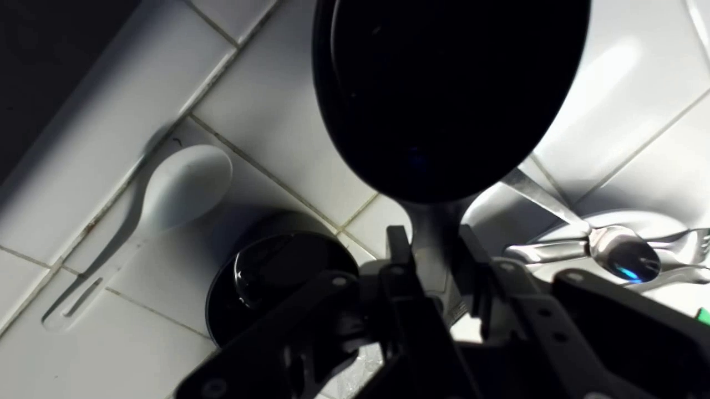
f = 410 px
Work out how far the white spoon seen at (186,183) is from the camera's viewpoint. [centimeters] Digits only. 20.8
how far is it the white spoon seen at (186,183) to point (513,282)
[centimeters] Digits only. 16.4
Assess if point (38,168) is at a larger distance from the camera than point (41,368). (Y/N) N
